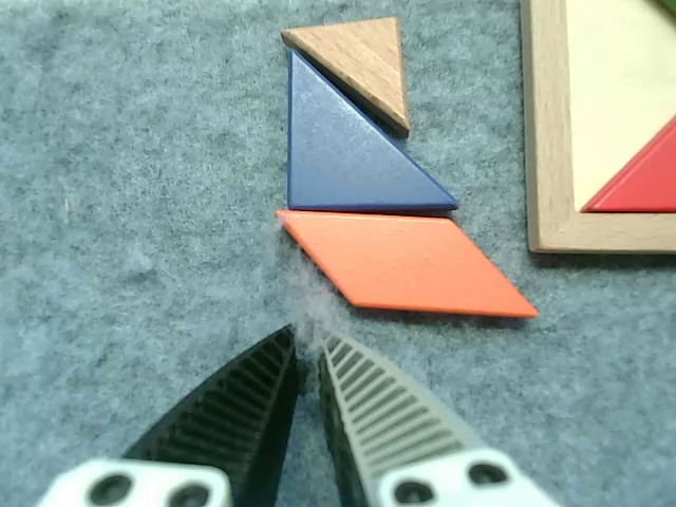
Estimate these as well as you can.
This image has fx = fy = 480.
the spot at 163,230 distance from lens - 14.0 centimeters
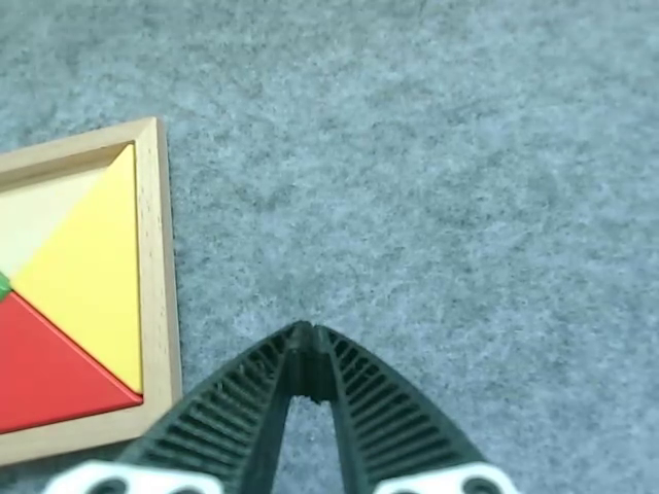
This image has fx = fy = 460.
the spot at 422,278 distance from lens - 15.5 centimeters
